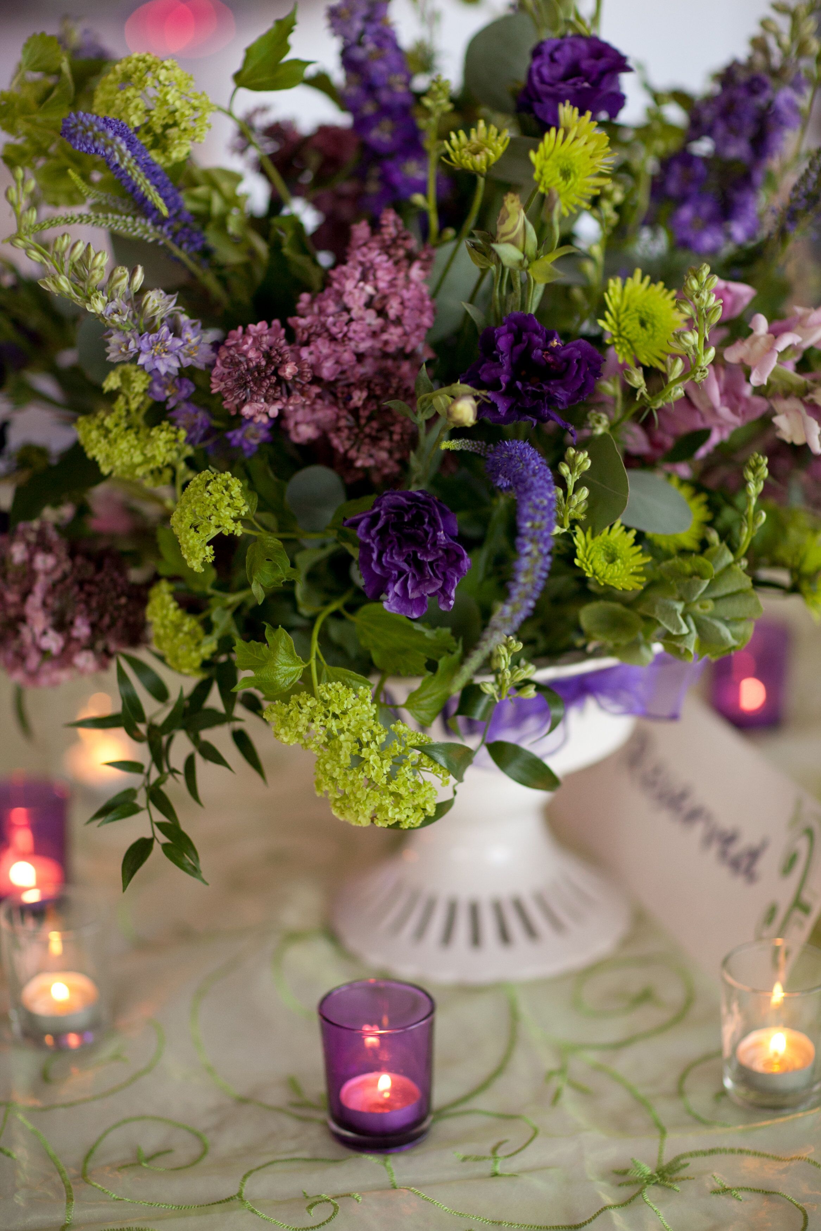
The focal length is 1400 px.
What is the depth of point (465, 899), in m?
0.76
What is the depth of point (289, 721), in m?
0.53
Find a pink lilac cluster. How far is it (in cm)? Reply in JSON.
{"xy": [363, 352], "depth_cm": 57.5}
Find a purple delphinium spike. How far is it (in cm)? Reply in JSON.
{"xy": [529, 539], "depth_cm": 52.3}
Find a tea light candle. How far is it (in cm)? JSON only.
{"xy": [59, 1005], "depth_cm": 69.3}
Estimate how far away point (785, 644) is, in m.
1.01
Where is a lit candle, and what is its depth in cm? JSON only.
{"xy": [380, 1102], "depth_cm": 61.5}
